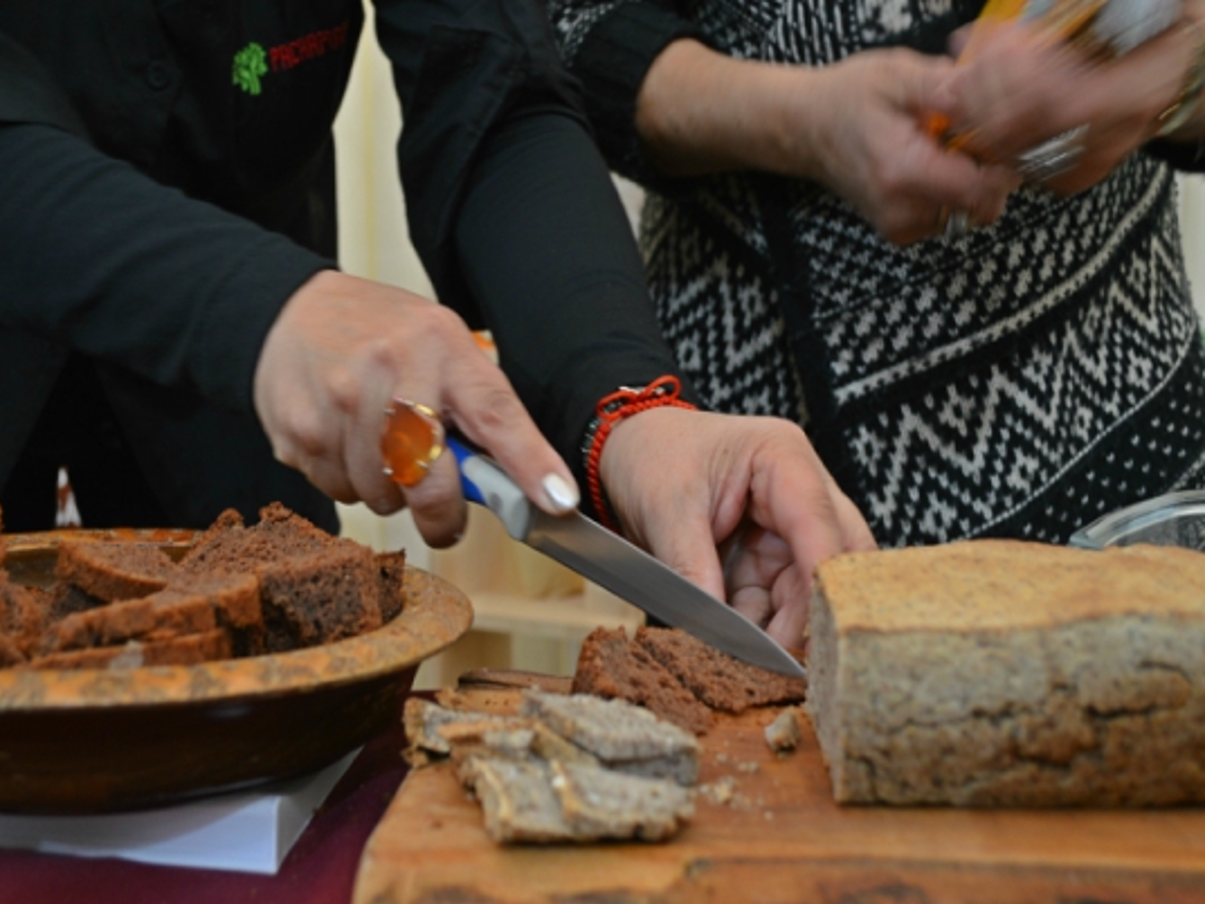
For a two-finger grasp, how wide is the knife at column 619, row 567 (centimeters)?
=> 2.0 centimeters
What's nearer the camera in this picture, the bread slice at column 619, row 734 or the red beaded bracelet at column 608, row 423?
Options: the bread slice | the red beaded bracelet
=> the bread slice
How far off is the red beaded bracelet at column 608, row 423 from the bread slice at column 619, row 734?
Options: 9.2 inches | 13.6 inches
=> 9.2 inches
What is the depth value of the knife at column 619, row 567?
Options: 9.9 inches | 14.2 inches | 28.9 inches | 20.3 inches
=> 28.9 inches
